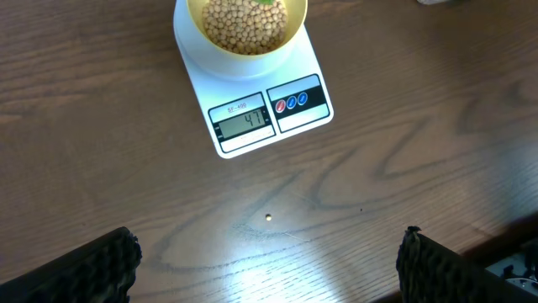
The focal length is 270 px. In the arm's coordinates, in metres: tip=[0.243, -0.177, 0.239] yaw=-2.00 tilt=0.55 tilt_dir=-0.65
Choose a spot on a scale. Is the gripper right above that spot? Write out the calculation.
Scale: pixel (253, 77)
Going straight down, the gripper lands at: (244, 193)
Offset right in the picture: about 0.007 m
Offset up in the picture: about 0.136 m
Picture right, in the arm's axes = (cos(yaw), sin(yaw)) = (cos(-2.00), sin(-2.00)) = (-0.416, -0.909)
Picture up, in the arm's axes = (-sin(yaw), cos(yaw)) = (0.909, -0.416)
Move = offset right * picture right + offset up * picture up = 0.007 * (-0.416, -0.909) + 0.136 * (0.909, -0.416) = (0.121, -0.063) m
Target = tip + move = (0.243, -0.177) + (0.121, -0.063) = (0.364, -0.240) m
Distance to move = sqrt(0.121^2 + (-0.063)^2) = 0.136 m
Lined up (within 0.02 m)? 0.136 >= 0.02, so no
